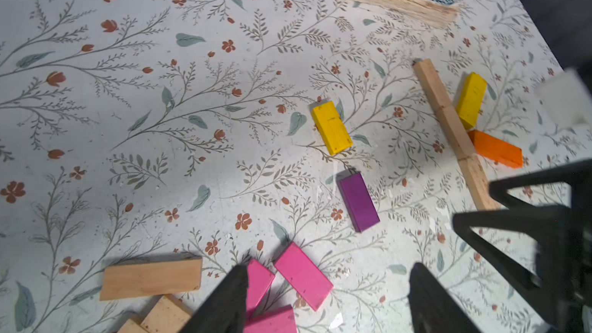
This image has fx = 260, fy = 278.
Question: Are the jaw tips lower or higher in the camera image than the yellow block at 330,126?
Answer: lower

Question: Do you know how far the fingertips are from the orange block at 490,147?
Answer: 37.4 centimetres

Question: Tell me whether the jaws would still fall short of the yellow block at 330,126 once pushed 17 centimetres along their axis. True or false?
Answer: true

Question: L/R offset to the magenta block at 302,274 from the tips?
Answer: left by 2.4 centimetres

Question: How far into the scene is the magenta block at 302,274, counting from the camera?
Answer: 25.8 centimetres

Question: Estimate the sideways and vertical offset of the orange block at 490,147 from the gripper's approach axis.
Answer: right by 24.3 centimetres; down by 10.3 centimetres

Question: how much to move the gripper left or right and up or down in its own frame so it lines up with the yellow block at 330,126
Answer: right by 0.6 centimetres; down by 5.0 centimetres

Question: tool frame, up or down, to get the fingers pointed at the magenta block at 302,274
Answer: down

